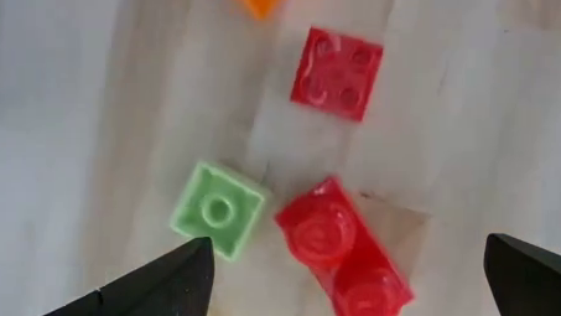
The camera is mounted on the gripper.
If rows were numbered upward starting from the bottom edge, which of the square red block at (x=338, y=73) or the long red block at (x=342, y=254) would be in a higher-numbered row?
The square red block
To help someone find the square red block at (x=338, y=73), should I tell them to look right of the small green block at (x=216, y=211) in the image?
Yes
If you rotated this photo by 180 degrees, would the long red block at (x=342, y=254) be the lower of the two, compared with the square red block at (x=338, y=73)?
No
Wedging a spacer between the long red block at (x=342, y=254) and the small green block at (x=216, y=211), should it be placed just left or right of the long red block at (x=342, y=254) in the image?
Left
